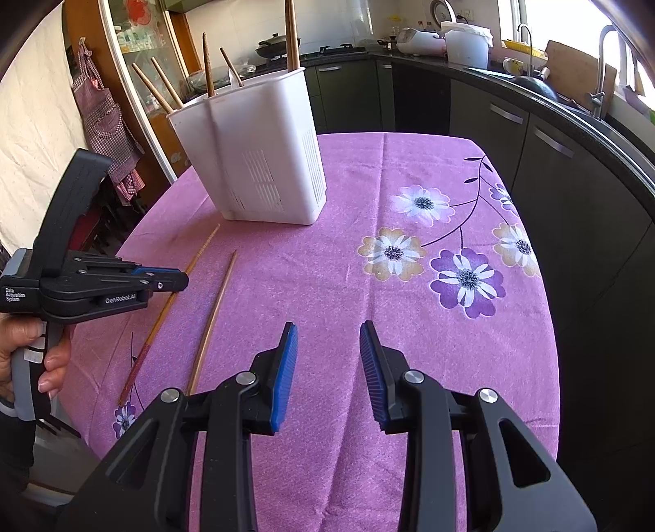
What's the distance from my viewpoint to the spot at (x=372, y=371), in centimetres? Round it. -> 9
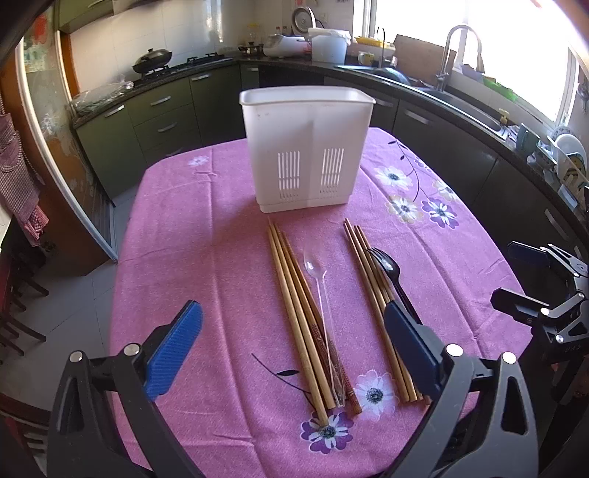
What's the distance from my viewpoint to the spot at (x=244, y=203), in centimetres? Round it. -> 33
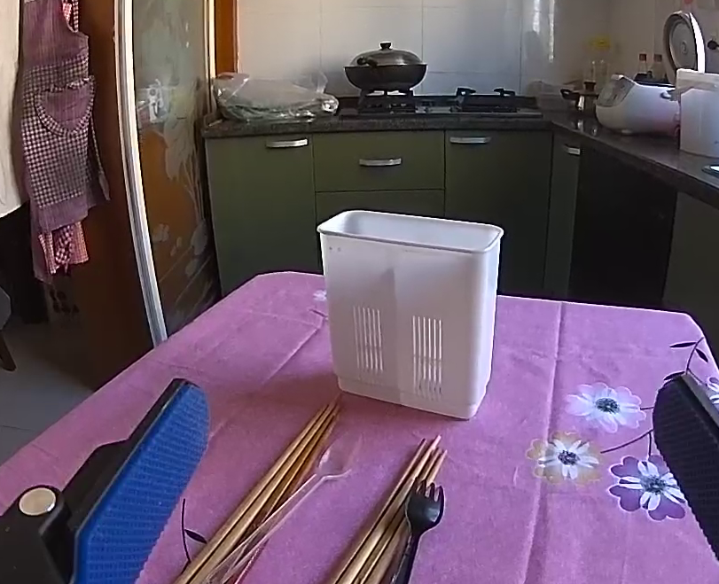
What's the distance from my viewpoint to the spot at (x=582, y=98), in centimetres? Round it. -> 196
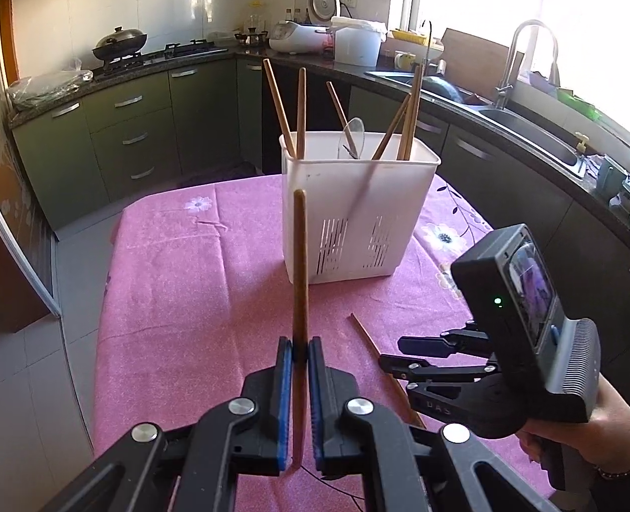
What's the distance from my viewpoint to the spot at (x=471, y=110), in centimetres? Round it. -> 77
